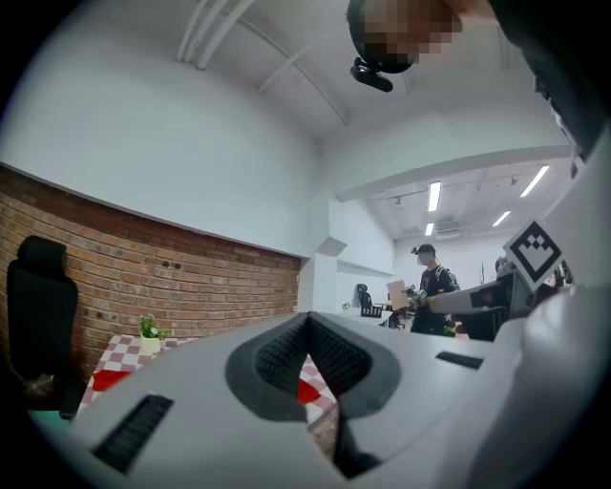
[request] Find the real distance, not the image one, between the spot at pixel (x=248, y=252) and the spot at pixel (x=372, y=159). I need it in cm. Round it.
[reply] 149 centimetres
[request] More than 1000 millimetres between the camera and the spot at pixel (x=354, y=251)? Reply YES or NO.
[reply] YES
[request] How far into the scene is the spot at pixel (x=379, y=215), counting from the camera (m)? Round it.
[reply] 3.80 metres
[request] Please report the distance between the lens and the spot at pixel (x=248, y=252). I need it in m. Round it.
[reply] 1.08 metres
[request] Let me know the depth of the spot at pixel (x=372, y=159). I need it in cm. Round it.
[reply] 130 centimetres
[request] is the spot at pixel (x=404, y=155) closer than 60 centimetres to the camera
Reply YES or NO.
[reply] NO
